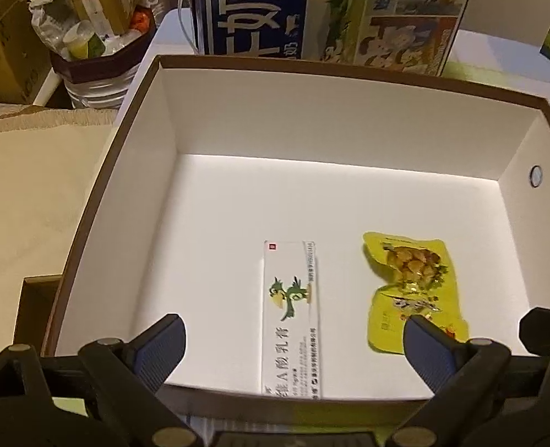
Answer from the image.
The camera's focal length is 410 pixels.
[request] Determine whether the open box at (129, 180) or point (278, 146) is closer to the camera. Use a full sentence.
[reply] Of the two, the open box at (129, 180) and point (278, 146), the one nearest the camera is the open box at (129, 180).
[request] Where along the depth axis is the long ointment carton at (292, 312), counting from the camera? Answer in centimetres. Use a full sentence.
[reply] The range from the camera to the long ointment carton at (292, 312) is 28.2 cm.
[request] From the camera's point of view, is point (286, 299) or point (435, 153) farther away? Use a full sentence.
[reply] Between point (435, 153) and point (286, 299), the one lying at greater depth is point (435, 153).
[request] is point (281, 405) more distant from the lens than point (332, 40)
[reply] No
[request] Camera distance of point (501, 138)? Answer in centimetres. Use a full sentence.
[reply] Seen from the camera, point (501, 138) lies at a depth of 33.7 cm.
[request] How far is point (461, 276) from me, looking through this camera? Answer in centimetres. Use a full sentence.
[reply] The camera is separated from point (461, 276) by 32.8 cm.
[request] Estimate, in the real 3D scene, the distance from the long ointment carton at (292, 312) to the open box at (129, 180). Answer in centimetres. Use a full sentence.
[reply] Taking depth into account, the long ointment carton at (292, 312) and the open box at (129, 180) are 14.7 cm apart.
